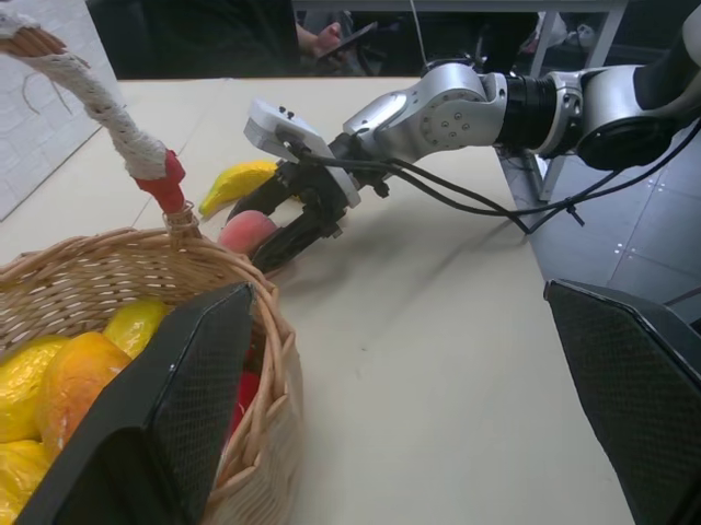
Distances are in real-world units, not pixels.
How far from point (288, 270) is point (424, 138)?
16.1cm

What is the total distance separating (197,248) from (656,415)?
0.760ft

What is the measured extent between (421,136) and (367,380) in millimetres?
194

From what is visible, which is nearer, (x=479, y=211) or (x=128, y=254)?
(x=128, y=254)

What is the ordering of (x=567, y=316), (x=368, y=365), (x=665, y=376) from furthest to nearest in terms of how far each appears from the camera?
(x=368, y=365)
(x=567, y=316)
(x=665, y=376)

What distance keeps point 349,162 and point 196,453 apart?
285mm

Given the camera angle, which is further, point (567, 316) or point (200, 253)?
point (200, 253)

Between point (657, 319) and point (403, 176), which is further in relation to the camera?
point (403, 176)

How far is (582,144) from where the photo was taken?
1.104ft

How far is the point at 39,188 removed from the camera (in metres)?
0.51

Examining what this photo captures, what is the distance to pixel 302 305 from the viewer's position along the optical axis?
35.4 cm

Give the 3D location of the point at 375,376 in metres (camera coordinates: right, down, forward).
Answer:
(0.019, 0.079, 0.305)

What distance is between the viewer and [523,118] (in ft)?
1.10

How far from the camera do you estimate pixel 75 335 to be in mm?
286

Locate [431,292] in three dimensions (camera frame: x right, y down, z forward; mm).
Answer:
(69, 23, 361)

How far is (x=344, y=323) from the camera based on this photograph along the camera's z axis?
34.0 cm

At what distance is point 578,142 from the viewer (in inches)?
13.34

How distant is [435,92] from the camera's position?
1.057ft

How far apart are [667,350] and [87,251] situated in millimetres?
285

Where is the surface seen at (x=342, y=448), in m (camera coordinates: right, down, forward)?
(-0.003, 0.114, 0.266)

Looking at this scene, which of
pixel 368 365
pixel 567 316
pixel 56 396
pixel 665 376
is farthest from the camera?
pixel 368 365

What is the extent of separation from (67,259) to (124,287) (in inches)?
1.46

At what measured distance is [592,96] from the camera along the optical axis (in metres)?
0.33
